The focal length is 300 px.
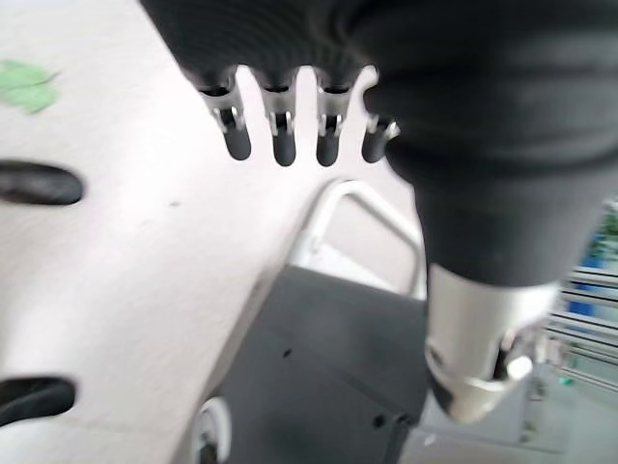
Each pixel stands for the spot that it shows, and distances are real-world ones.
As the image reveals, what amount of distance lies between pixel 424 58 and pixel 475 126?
0.014m

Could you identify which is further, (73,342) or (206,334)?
(206,334)

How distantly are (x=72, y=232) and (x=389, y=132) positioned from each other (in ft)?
1.607

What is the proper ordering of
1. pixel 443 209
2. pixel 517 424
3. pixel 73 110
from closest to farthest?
pixel 443 209
pixel 517 424
pixel 73 110

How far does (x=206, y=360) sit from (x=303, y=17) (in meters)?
0.576

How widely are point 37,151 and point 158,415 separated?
1.429ft

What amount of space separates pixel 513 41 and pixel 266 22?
0.047 metres

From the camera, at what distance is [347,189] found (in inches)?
27.04

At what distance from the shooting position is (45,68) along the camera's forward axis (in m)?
0.402

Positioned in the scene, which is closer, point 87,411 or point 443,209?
point 443,209

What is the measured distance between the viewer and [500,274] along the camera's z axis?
63mm

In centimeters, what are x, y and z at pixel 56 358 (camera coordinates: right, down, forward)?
(-37.2, 15.5, 43.3)

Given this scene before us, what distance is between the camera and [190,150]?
0.514 meters

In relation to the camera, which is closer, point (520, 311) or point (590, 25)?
point (590, 25)

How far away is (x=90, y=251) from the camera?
452 millimetres

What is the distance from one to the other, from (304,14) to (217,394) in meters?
0.570

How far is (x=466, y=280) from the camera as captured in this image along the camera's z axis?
0.223ft

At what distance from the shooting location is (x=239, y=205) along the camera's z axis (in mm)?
566

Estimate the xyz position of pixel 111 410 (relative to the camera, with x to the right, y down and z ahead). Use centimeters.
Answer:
(-31.8, 24.9, 47.0)

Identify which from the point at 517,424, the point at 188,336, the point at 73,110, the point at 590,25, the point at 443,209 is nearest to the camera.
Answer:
the point at 590,25

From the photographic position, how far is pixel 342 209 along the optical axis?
707mm

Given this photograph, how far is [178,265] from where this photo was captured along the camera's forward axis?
0.513m

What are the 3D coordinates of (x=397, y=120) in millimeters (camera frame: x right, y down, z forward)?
(17, -27, 62)
